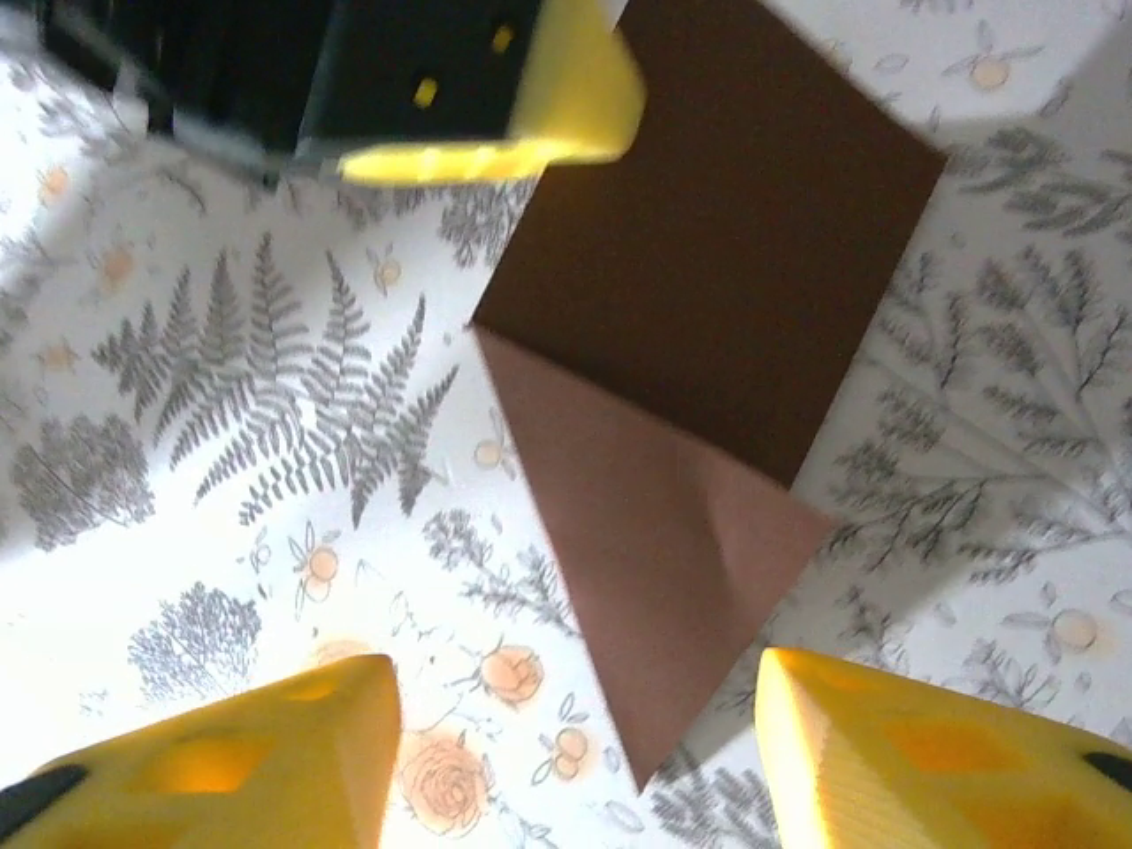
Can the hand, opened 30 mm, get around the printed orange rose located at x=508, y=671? Yes
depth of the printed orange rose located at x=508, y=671 203 mm
